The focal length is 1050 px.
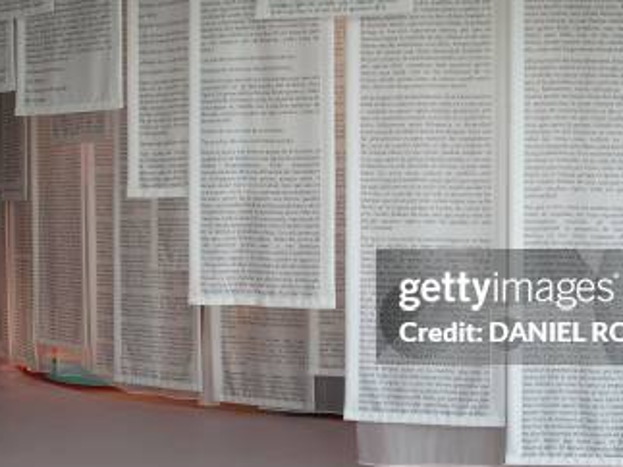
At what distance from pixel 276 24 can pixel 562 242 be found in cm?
183

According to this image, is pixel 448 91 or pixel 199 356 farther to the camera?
pixel 199 356

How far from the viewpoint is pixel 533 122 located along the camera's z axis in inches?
207

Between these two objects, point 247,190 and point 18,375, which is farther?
point 18,375

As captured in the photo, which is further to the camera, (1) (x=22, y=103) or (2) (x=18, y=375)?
(2) (x=18, y=375)

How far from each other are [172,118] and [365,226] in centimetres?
123

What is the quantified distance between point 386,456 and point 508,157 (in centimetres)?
173

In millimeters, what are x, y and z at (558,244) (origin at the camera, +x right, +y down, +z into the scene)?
(1223, 51, 5262)

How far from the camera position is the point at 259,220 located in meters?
5.48

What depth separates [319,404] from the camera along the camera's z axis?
7.48 metres

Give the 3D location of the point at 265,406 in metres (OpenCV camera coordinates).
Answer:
(-0.33, 1.22, 7.49)

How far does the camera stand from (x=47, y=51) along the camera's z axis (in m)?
6.02

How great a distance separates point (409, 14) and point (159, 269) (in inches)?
119

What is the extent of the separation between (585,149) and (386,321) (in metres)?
1.31

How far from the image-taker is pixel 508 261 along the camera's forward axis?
528 cm

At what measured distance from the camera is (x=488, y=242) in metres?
5.33

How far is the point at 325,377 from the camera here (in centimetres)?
742

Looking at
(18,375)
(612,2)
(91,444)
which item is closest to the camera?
(612,2)

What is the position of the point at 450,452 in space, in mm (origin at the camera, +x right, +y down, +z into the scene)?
(735, 1160, 5652)

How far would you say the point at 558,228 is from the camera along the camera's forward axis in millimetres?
5259

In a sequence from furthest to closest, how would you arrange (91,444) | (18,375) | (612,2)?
1. (18,375)
2. (91,444)
3. (612,2)

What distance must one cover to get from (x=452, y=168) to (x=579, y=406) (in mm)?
1336

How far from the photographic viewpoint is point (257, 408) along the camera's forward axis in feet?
25.5
